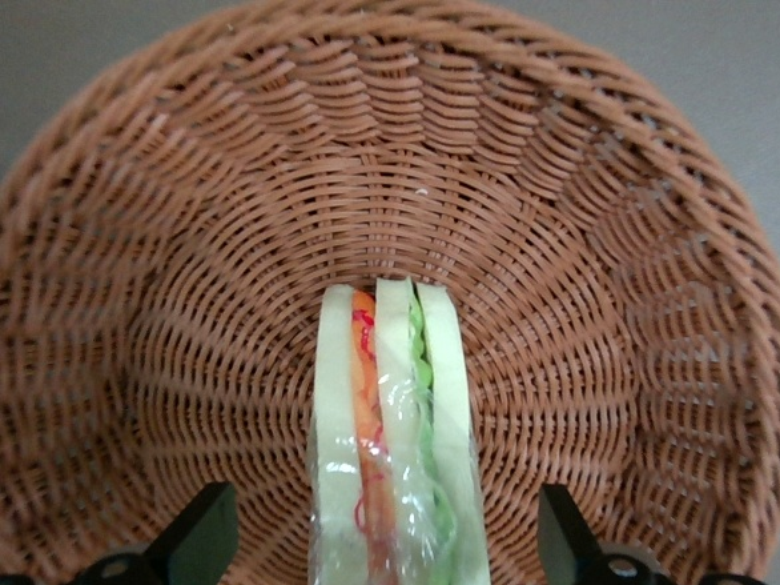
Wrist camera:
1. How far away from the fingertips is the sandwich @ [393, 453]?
0.7 in
